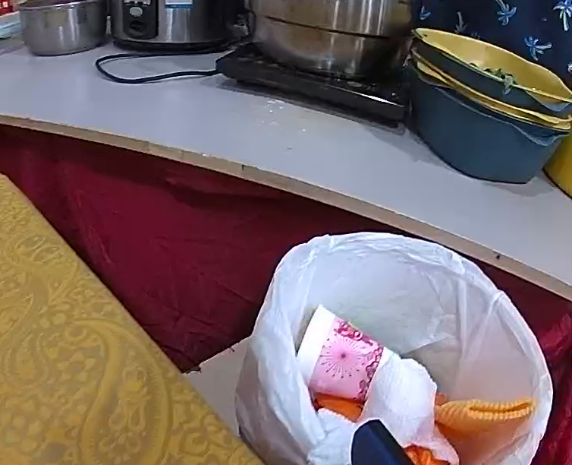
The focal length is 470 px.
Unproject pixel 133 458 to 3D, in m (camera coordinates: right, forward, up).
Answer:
(-0.086, 0.243, -0.134)

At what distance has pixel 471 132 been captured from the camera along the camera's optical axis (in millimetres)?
527

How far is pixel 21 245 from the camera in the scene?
38.1 cm

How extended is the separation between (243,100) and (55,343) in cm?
44.2

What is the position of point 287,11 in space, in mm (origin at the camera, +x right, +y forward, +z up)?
(17, 589, 300)

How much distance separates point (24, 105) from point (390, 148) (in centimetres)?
49.9

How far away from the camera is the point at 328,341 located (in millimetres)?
407

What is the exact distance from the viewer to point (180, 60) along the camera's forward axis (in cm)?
76.9

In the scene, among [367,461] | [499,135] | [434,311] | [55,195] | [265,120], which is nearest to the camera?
[367,461]

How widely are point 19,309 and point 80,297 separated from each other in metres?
0.051

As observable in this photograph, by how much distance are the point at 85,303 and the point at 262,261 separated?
341mm

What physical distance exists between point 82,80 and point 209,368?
484 millimetres

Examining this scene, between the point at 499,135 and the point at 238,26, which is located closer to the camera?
the point at 499,135

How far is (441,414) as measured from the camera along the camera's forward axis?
34.2 cm

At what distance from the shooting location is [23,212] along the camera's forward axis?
0.423 m

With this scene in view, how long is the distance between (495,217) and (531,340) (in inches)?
6.52

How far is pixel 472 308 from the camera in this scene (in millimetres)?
423

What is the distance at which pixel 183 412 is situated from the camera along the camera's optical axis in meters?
0.277

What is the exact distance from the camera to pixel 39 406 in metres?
0.256

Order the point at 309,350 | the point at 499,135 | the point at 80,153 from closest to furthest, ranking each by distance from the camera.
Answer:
1. the point at 309,350
2. the point at 499,135
3. the point at 80,153

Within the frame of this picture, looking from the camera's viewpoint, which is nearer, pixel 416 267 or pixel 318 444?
pixel 318 444

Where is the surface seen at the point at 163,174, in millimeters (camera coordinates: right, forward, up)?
(-153, 578, 75)

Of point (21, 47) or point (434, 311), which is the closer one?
point (434, 311)
